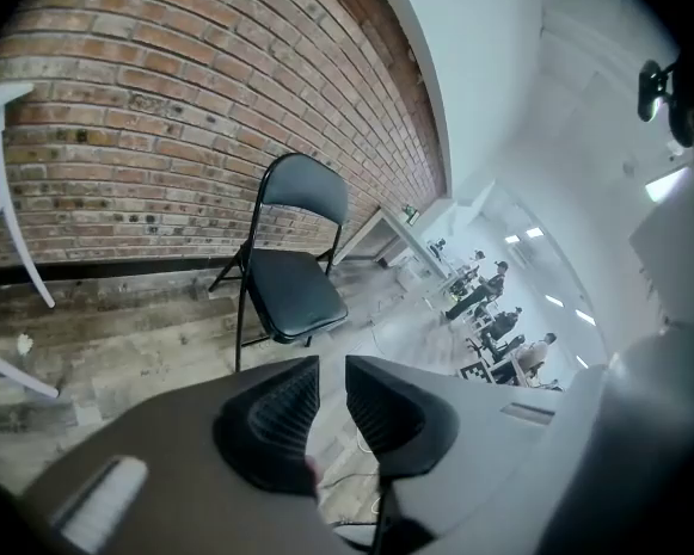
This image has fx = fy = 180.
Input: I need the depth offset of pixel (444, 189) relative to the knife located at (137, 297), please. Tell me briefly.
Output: I can't tell, because I don't see any knife.
